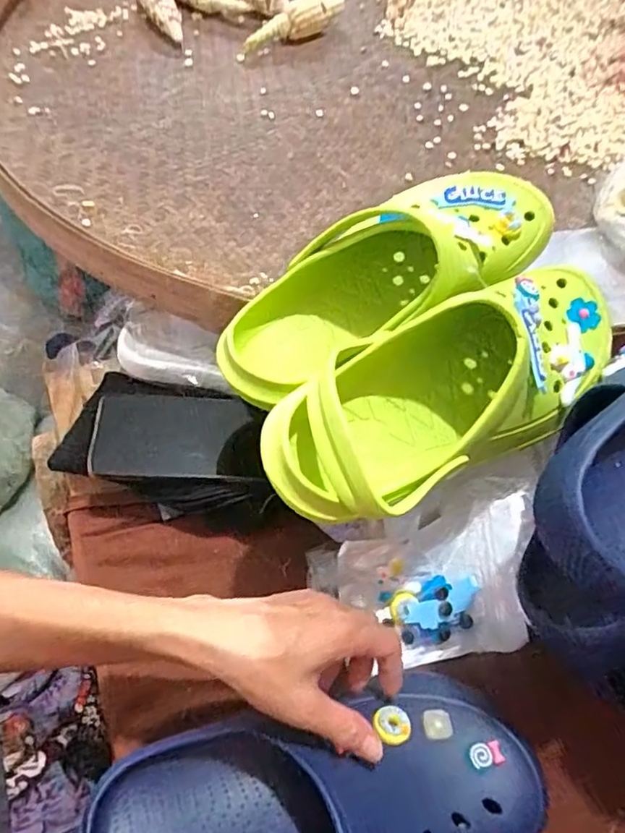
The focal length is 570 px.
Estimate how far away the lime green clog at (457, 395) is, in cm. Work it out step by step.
Edges: (271, 486), (606, 306)
True size ≈ 25.2 cm
Apparent size = √((606 − 271)² + (486 − 306)²) = 380 px
Depth = focal length × true size / apparent size = 570 × 25.2 / 380 = 37.8 cm
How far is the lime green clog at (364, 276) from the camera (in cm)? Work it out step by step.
Edges: (217, 363), (538, 188)
True size ≈ 27.3 cm
Apparent size = √((538 − 217)² + (363 − 188)²) = 366 px
Depth = focal length × true size / apparent size = 570 × 27.3 / 366 = 42.5 cm
